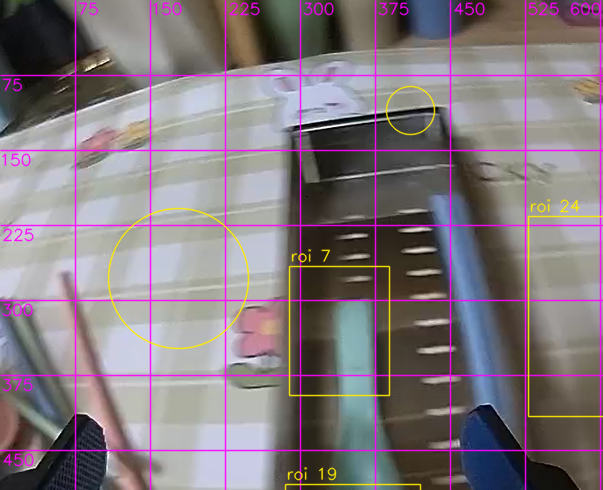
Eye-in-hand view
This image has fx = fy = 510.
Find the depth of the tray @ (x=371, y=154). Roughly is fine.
About 13 inches.
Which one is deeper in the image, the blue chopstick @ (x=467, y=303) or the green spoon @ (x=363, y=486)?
The blue chopstick is deeper.
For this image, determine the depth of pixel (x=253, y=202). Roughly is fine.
Estimated at 13 inches.
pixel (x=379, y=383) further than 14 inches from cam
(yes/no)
no
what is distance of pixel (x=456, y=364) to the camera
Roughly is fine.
Looks like 9 inches.
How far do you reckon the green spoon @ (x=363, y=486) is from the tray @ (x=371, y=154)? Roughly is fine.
approx 8 inches
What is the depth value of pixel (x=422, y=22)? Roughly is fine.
Estimated at 19 inches.
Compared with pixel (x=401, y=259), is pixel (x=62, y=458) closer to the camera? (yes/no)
yes
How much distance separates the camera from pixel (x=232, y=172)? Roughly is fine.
That's 14 inches.
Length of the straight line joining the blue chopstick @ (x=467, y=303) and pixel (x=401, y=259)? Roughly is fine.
Roughly 2 inches in a straight line.
